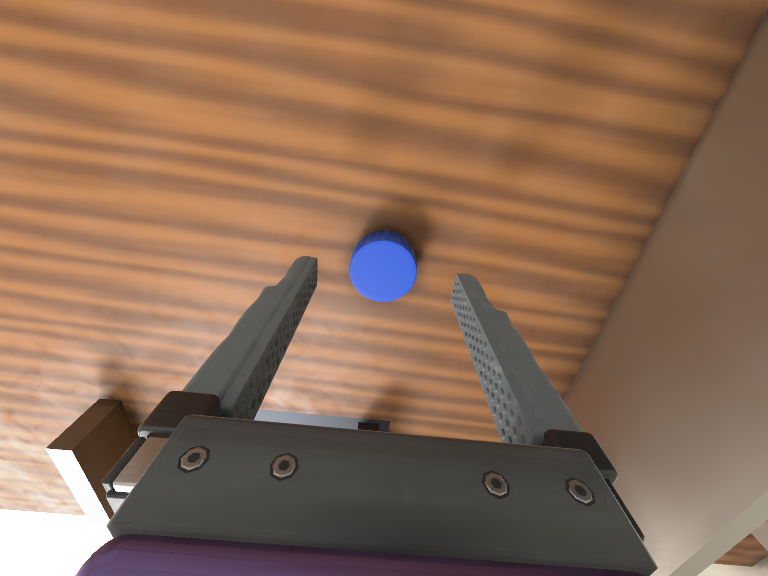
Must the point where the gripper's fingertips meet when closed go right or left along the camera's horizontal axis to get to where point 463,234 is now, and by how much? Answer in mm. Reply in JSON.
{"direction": "right", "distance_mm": 53}

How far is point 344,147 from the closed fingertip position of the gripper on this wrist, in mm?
84

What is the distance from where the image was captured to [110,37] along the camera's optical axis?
161mm

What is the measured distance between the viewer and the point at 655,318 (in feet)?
0.64

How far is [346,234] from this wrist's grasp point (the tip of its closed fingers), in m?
0.06

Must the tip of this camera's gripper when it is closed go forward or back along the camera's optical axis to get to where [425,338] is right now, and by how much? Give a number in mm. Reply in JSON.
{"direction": "forward", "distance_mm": 78}

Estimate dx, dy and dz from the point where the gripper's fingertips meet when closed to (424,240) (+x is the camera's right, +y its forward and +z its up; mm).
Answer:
(27, 41, 27)

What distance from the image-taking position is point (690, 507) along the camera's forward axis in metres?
0.16

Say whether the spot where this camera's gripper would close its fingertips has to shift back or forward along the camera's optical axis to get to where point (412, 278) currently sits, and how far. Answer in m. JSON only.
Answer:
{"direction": "forward", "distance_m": 0.032}

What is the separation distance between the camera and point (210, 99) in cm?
17.3

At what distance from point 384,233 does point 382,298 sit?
4.3cm

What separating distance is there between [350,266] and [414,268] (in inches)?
1.62

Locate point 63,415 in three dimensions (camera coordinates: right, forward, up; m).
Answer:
(-0.308, 0.294, -0.122)

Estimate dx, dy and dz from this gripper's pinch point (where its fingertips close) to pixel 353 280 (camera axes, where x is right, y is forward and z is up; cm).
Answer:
(-2.1, 3.3, 0.0)

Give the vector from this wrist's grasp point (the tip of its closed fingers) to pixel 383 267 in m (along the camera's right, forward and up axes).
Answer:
(-0.001, 0.028, 0.008)

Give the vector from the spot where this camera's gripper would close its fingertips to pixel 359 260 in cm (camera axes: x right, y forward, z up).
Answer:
(-1.7, 2.7, 1.3)

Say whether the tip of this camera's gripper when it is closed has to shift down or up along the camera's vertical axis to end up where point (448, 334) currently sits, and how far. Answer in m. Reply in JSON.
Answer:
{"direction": "down", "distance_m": 0.042}

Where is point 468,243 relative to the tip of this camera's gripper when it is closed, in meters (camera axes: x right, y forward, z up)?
(0.057, 0.041, 0.025)

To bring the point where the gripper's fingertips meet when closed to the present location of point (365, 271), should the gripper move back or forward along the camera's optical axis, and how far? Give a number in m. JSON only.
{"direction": "forward", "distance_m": 0.030}

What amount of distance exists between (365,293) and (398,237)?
43 millimetres
